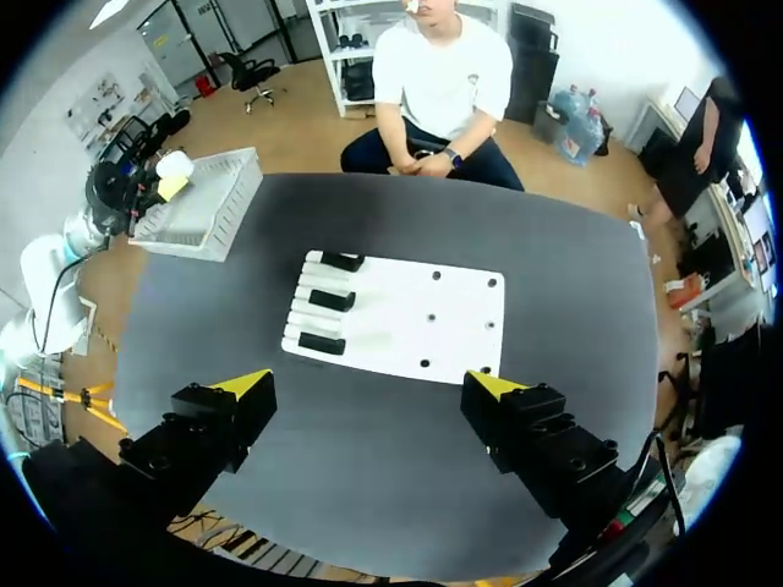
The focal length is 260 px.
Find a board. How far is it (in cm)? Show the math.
Location: (404, 325)
Edges: (388, 375), (402, 261)
Size in pixels = √((402 − 388)² + (375 − 261)²) = 115 px
True size ≈ 15.9 cm
Depth = focal length × true size / size in pixels = 260 × 15.9 / 115 = 35.9 cm
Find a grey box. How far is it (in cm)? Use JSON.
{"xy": [201, 201], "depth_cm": 51.8}
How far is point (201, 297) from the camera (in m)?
0.41
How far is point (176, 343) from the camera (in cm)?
37.8
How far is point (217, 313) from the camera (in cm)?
38.9
